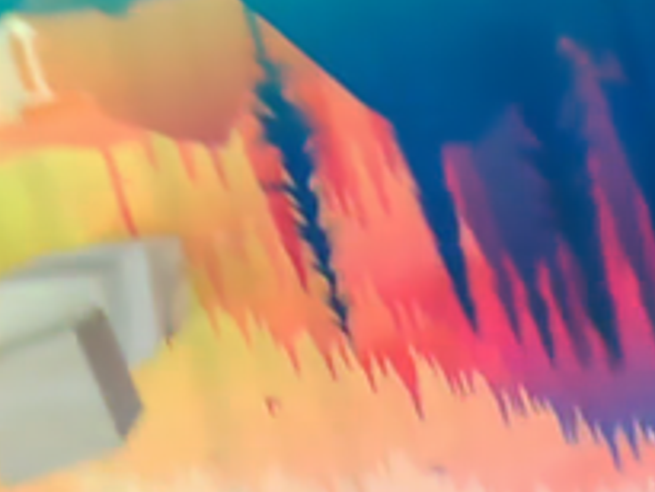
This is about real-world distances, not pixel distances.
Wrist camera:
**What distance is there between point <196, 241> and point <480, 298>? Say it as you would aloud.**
ten centimetres

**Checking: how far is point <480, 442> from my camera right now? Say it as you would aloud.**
forty-nine centimetres

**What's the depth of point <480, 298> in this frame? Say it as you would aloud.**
forty-eight centimetres

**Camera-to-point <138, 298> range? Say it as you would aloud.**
forty-one centimetres

